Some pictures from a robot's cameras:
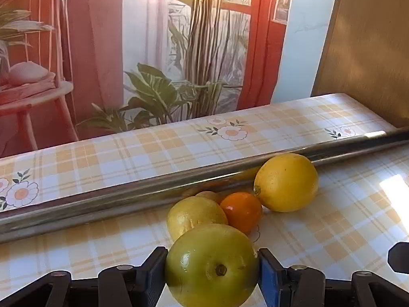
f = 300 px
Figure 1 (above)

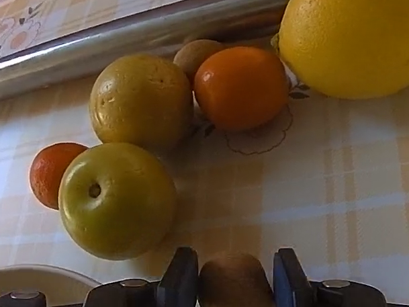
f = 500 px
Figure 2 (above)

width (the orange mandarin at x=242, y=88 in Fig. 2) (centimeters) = 4
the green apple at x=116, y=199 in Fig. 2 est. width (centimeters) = 5
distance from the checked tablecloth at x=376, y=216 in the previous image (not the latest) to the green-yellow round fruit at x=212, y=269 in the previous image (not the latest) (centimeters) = 25
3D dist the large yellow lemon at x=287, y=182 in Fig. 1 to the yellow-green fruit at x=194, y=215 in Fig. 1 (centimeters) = 9
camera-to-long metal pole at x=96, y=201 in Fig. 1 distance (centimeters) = 24
